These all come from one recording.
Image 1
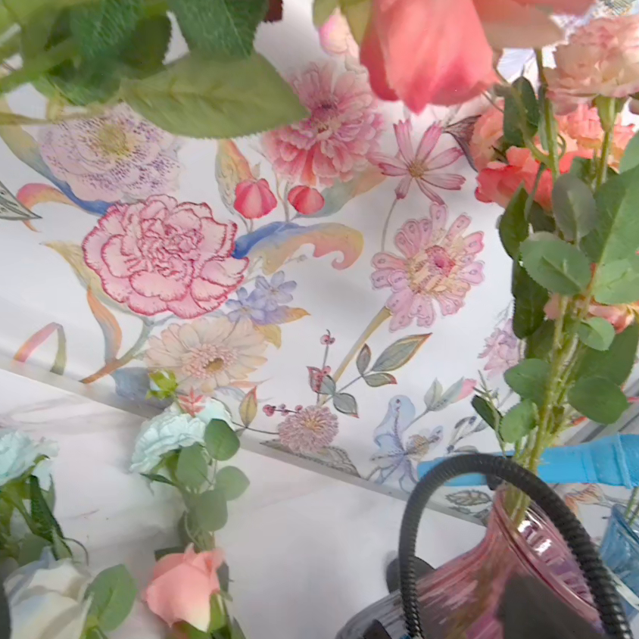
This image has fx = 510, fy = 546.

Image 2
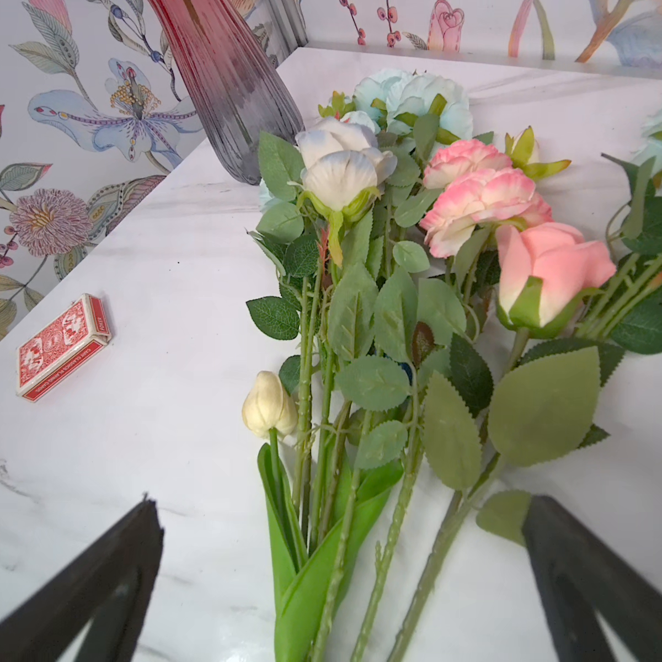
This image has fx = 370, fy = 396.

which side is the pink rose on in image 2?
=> Right
